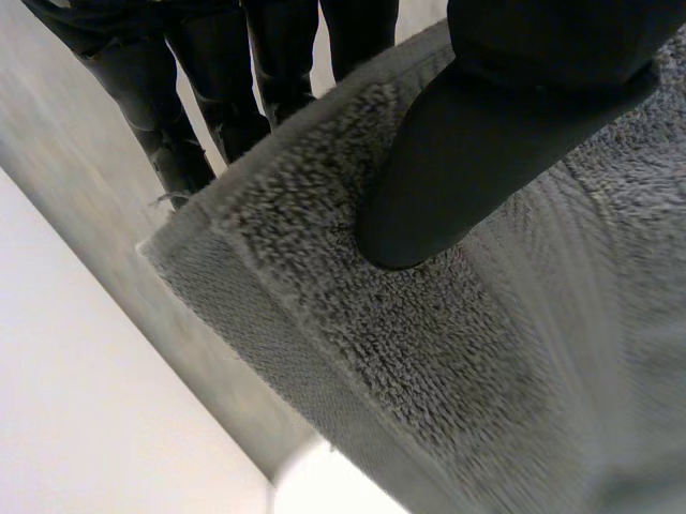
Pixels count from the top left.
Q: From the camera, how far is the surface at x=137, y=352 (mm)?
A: 631
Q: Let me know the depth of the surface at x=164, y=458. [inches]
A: 20.5
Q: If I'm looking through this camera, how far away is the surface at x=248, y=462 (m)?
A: 0.690
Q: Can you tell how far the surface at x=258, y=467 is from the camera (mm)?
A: 707
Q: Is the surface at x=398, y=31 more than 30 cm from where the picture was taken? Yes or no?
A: Yes.
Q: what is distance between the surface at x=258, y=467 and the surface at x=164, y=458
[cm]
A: 22.8
